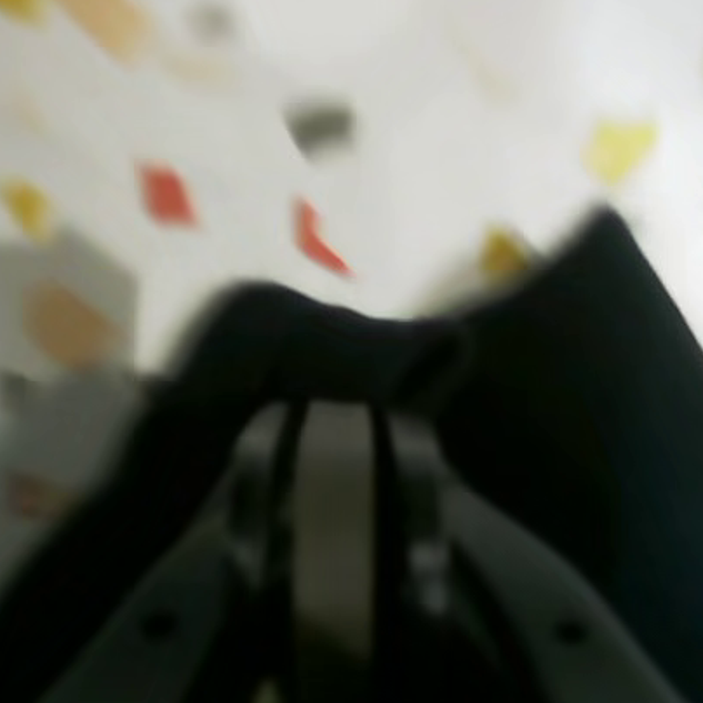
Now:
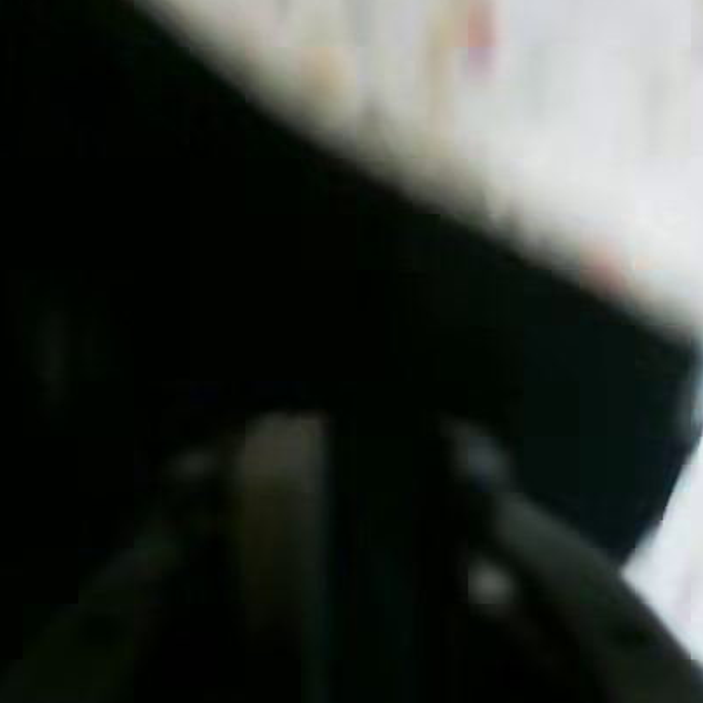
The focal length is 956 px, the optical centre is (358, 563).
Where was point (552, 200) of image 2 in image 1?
out of view
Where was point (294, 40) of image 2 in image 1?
out of view
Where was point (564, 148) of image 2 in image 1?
out of view
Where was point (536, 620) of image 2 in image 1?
on the gripper
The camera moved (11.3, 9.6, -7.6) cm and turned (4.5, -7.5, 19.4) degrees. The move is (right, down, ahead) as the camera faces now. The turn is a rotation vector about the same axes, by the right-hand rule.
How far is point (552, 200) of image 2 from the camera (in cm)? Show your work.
In image 1: out of view, so can't triangulate
Estimated depth ~ 22.3 cm
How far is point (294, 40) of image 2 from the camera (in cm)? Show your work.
In image 1: out of view, so can't triangulate
Estimated depth ~ 22.1 cm
